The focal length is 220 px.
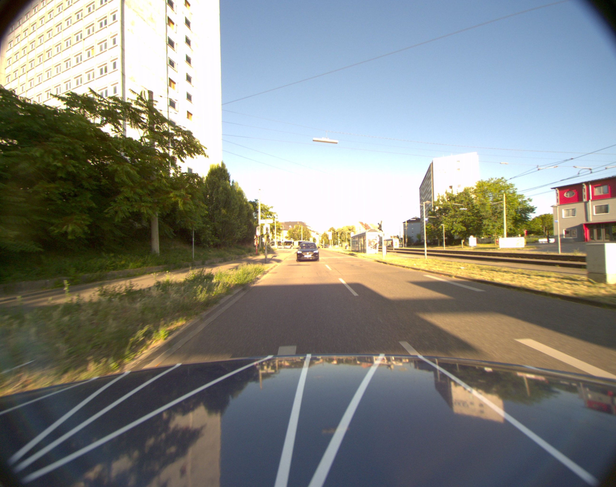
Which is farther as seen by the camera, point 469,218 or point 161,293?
point 469,218

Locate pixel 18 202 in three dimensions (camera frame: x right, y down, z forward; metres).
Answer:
(-9.01, -1.33, 6.70)

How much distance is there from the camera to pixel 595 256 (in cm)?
637

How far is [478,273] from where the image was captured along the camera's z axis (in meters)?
9.97

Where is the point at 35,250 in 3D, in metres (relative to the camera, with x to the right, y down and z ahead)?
(-9.05, 0.14, 7.16)

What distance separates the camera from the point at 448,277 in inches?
351

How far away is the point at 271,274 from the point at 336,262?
7.36 metres

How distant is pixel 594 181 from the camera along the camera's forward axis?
4190 centimetres

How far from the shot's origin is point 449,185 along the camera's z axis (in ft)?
256

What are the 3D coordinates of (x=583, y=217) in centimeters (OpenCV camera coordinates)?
(5492, -574, 4328)

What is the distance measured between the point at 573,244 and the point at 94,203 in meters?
62.6

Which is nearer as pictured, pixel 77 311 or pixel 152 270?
pixel 77 311

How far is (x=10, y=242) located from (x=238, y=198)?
59.9 feet

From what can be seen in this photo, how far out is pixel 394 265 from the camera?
13313 mm

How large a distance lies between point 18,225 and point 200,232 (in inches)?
396

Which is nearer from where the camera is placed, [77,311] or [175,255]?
[77,311]

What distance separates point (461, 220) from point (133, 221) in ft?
207

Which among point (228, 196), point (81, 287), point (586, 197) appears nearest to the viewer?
point (81, 287)

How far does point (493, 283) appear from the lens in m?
7.54

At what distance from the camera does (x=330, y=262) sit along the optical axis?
1798cm

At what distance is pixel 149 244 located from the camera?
13800 mm

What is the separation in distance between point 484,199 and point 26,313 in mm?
79292

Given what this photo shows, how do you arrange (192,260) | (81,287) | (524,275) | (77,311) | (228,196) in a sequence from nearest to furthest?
1. (77,311)
2. (81,287)
3. (524,275)
4. (192,260)
5. (228,196)
